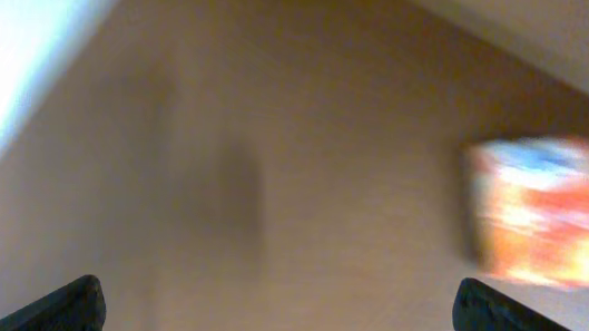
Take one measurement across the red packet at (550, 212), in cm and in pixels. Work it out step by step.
Physical span: about 8.4 cm
Opposite edges: (550, 139), (550, 284)
Span in the image = 284 - 139 = 145 px
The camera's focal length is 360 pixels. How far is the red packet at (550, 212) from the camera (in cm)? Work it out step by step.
Distance from the camera = focal length * physical span / span in the image = 360 * 8.4 / 145 = 20.9 cm
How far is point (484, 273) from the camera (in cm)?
21.5
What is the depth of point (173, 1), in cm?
34.1
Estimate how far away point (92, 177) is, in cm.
33.3
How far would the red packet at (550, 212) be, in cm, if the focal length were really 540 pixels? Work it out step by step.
Distance from the camera = focal length * physical span / span in the image = 540 * 8.4 / 145 = 31.3 cm
